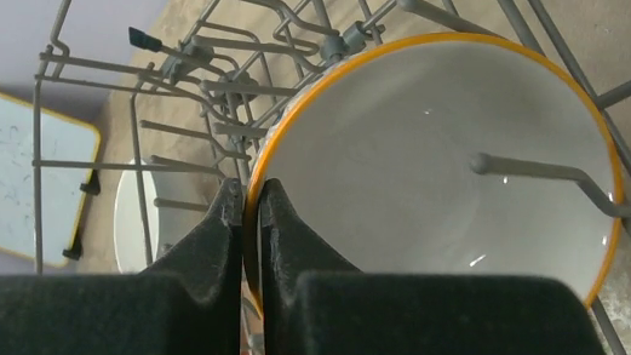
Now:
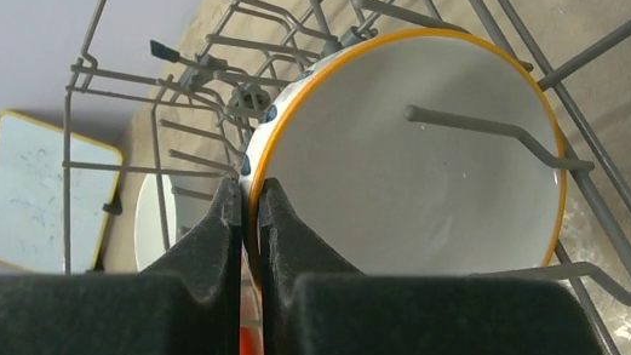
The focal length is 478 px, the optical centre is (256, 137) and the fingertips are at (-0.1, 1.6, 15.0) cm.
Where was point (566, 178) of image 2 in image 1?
[616, 232]
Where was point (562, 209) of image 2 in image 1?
[607, 267]
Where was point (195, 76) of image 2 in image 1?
[178, 65]
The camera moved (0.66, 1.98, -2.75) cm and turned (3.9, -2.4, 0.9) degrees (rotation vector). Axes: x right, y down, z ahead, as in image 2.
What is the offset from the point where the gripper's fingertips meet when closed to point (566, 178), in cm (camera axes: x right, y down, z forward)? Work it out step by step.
Same point in image 1: (616, 232)
Lens distortion: small
Corrected for the turn = (616, 232) rotated by (-3.9, 2.4, -0.9) degrees = (656, 264)
Shift in x = 656 - 566 = 90 px
Pixels from centre = 656 - 256 = 400 px
Depth = (focal length · move right - pixels from centre · move ahead) / shift = (478 · 0.66 - 400 · (-2.75)) / 90 = (315.48 - (-1100)) / 90 = 1415.48 / 90 = 15.7 cm
Right of the camera ≈ 10.3 cm
Down from the camera ≈ 1.4 cm
From the fingertips = (right, down, depth) - fingertips = (10.3, 1.4, 15.7) - (-0.1, 1.6, 15.0) = (10.4, -0.2, 0.7) cm
Is that point where the fingertips would close? no
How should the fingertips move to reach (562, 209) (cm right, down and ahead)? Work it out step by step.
Same point in image 1: (607, 267)
Lens distortion: small
Corrected for the turn = (607, 267) rotated by (-3.9, 2.4, -0.9) degrees = (649, 302)
Shift in y = 302 - 209 = 93 px
Pixels from centre = 302 - 137 = 165 px
Depth = (focal length · move down - pixels from centre · move ahead) / shift = (478 · 1.98 - 165 · (-2.75)) / 93 = (946.44 - (-453.75)) / 93 = 1400.19 / 93 = 15.1 cm
Right of the camera = (x - centre x) · depth / focal length = (562 - 256) · 15.1 / 478 = 9.7 cm
Down from the camera = (y - centre y) · depth / focal length = (209 - 137) · 15.1 / 478 = 2.3 cm
From the fingertips = (right, down, depth) - fingertips = (9.7, 2.3, 15.1) - (-0.1, 1.6, 15.0) = (9.8, 0.7, 0.1) cm
Is that point where the fingertips would close? no
